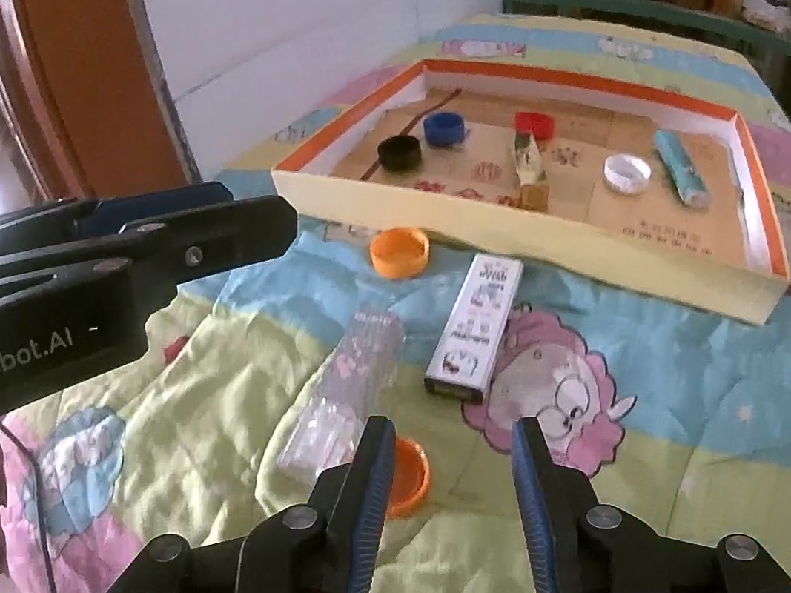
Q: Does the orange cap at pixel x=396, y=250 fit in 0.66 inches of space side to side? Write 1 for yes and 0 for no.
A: 0
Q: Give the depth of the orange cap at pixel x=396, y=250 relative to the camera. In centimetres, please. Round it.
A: 24 centimetres.
